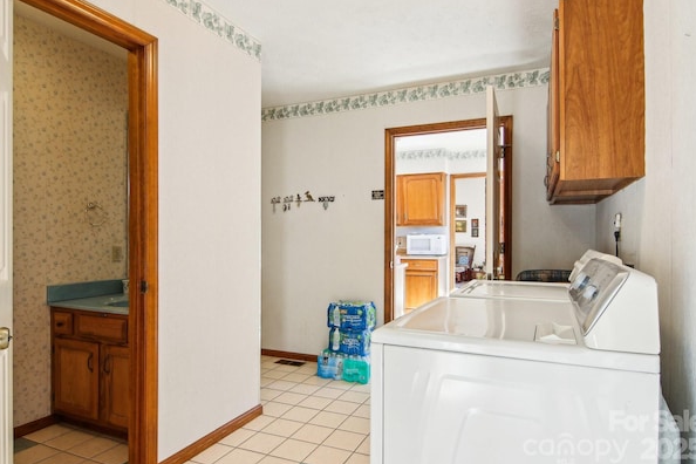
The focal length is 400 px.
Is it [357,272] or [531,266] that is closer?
[531,266]

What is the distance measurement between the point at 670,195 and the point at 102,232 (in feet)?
10.5

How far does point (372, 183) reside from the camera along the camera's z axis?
3622 mm

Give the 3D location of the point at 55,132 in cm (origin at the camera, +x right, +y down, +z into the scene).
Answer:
(-188, -64, 261)

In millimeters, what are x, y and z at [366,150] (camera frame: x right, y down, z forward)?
(166, -742, 3654)

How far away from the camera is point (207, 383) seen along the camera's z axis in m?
2.26

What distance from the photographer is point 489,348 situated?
87 cm

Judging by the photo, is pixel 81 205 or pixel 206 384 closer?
pixel 206 384

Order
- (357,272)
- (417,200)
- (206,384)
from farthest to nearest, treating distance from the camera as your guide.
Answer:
1. (417,200)
2. (357,272)
3. (206,384)

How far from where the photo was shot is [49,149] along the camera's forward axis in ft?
8.48

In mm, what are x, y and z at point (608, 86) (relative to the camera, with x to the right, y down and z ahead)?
(897, -502, 1365)

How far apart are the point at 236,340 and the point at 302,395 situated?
0.85 m

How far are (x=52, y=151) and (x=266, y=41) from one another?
1.54 m

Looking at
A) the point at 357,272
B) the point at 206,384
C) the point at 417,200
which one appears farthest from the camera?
the point at 417,200

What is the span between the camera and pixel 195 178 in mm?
2183

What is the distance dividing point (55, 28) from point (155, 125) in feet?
4.48

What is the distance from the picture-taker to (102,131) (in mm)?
2897

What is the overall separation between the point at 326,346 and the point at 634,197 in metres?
2.86

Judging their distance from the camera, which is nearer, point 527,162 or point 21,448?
point 21,448

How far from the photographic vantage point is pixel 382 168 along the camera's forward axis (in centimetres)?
358

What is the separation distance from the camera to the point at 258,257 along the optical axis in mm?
2698

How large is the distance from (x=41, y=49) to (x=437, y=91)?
110 inches

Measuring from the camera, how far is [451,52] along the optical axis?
9.05 feet
